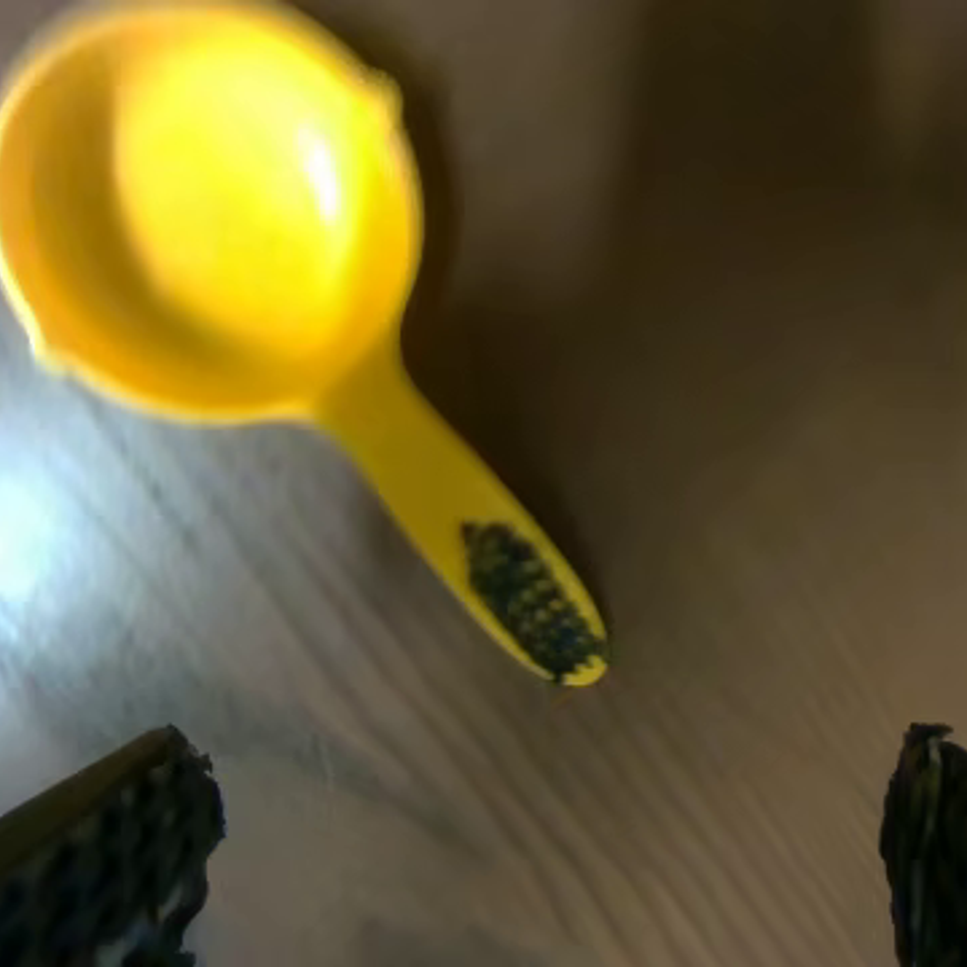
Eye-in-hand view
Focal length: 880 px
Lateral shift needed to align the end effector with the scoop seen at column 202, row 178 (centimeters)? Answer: 6.8 cm to the left
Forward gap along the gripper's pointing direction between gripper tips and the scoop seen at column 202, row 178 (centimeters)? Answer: 10.6 cm
